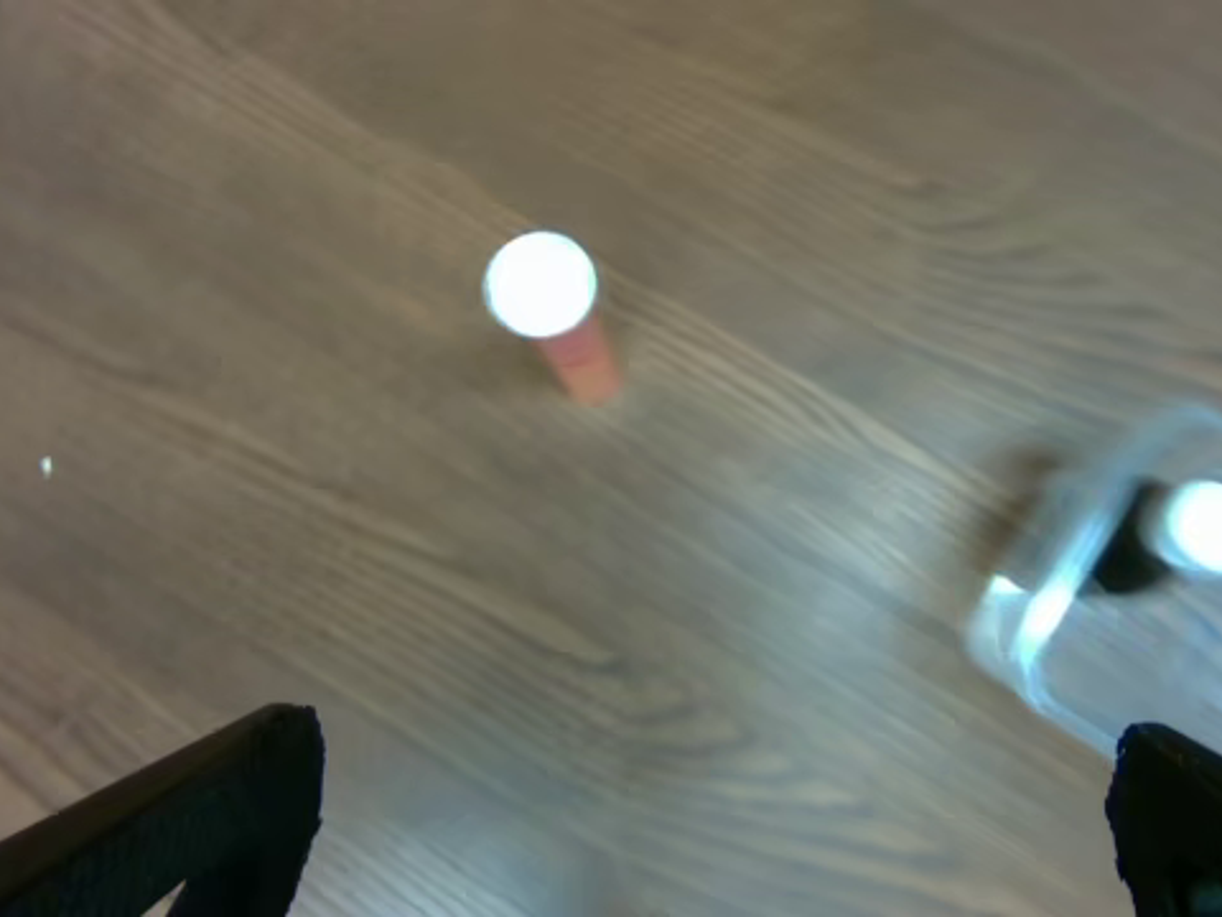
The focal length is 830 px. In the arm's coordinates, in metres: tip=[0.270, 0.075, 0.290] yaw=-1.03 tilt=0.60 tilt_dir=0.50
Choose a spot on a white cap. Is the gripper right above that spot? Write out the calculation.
White cap: pixel (543, 271)
Spot straight below the gripper: (689, 620)
Gap right in the picture ≈ -0.051 m
Gap up in the picture ≈ 0.118 m
Picture right, in the arm's axes = (cos(yaw), sin(yaw)) = (cos(-1.03), sin(-1.03)) = (0.515, -0.857)
Picture up, in the arm's axes = (-sin(yaw), cos(yaw)) = (0.857, 0.515)
Move = gap right × picture right + gap up × picture up = -0.051 × (0.515, -0.857) + 0.118 × (0.857, 0.515) = (0.075, 0.104) m
Target = tip + move = (0.270, 0.075) + (0.075, 0.104) = (0.345, 0.179) m
Length of the move = √(0.075² + 0.104²) = 0.128 m
Lined up (within 0.02 m)? 0.128 ≥ 0.02, so no
